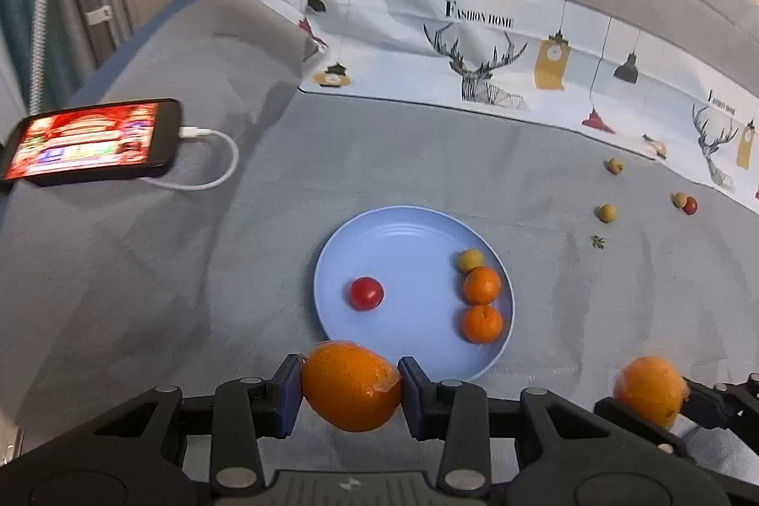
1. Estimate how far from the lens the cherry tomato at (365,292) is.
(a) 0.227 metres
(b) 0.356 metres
(b) 0.356 metres
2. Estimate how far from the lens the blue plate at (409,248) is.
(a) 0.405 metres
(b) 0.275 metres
(a) 0.405 metres
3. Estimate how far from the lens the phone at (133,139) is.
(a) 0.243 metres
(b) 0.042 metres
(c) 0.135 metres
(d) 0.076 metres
(a) 0.243 metres
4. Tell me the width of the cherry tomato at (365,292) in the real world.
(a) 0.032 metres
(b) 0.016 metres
(a) 0.032 metres
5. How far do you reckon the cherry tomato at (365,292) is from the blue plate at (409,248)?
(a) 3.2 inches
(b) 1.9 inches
(a) 3.2 inches
